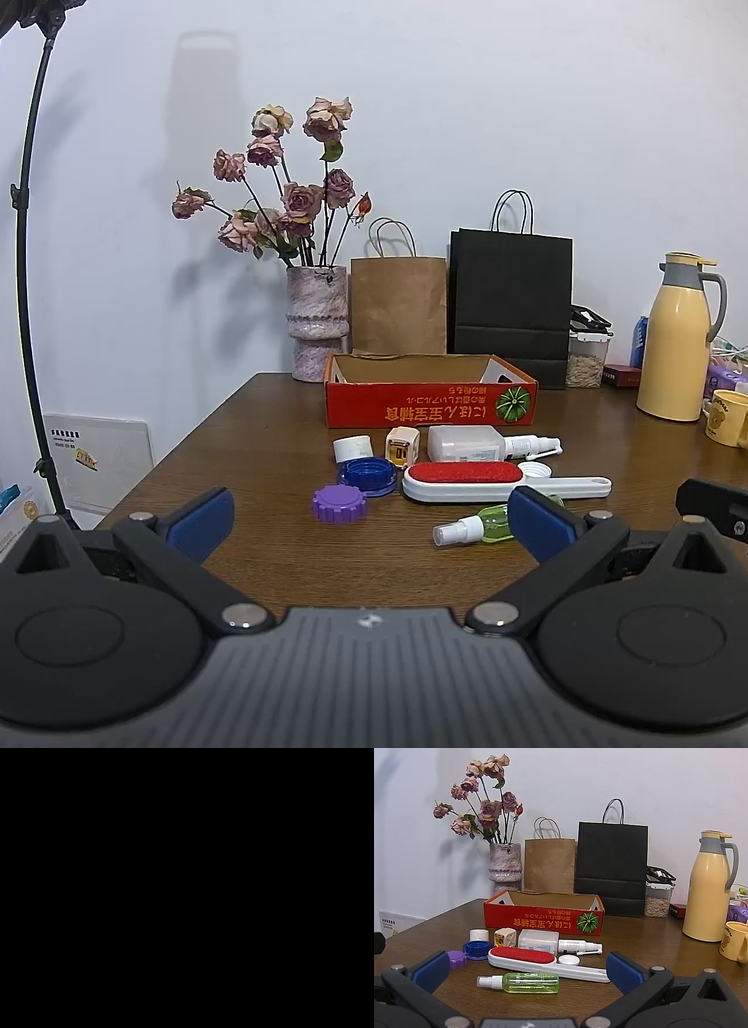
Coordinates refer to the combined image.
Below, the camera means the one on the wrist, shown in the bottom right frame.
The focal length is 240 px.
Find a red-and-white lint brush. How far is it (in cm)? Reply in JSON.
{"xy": [525, 957], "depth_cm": 42.4}
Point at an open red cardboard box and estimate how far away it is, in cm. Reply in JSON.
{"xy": [544, 920], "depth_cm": 63.3}
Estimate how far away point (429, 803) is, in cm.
107.9
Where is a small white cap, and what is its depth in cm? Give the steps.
Position in the image: (569, 960)
Edges: (558, 958), (580, 961)
Span in the image = sqrt((580 - 558)^2 + (961 - 958)^2) = 22 px
Real span ≈ 4.3 cm
Distance = focal length * real span / span in the image = 240 * 4.3 / 22 = 46.9 cm
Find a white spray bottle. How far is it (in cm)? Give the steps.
Position in the image: (577, 946)
Edges: (557, 948), (602, 948)
Span in the image = 602 - 557 = 45 px
Real span ≈ 9.9 cm
Distance = focal length * real span / span in the image = 240 * 9.9 / 45 = 52.8 cm
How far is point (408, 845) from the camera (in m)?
1.163
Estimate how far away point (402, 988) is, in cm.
6.9
